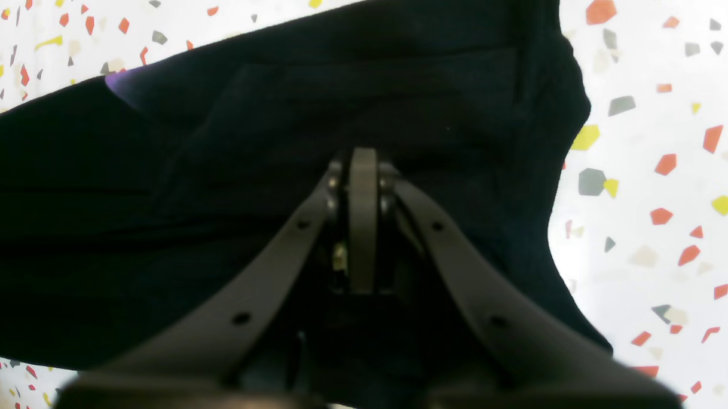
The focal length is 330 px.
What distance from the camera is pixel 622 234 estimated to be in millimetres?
162

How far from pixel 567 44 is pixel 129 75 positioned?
234 millimetres

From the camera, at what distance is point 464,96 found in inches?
5.93

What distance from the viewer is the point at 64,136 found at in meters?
0.192

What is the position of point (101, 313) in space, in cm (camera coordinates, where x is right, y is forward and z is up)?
(-16.3, 20.4, -6.8)

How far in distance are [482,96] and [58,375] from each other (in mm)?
348

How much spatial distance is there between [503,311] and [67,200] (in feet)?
0.814

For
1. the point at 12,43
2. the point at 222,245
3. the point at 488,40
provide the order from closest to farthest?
the point at 488,40
the point at 222,245
the point at 12,43

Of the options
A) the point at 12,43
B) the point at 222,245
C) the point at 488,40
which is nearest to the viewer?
the point at 488,40

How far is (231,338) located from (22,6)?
0.309 metres

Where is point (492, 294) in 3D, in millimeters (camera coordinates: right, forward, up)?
(25, 64, -18)

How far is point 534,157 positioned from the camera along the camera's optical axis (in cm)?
15.2

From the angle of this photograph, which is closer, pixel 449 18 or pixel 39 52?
pixel 449 18

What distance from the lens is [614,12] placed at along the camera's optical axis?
15.2 cm

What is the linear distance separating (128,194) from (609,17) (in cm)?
26.9

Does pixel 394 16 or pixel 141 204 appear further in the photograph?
pixel 141 204

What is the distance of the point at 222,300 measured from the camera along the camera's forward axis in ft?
0.204

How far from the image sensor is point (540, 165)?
6.09 inches

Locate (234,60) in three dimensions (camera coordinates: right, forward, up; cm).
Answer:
(-6.7, 16.8, 7.4)

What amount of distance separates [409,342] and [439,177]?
86mm

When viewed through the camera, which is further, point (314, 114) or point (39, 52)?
point (39, 52)

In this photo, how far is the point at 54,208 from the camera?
20.0 centimetres

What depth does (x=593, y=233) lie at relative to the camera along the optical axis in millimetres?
165
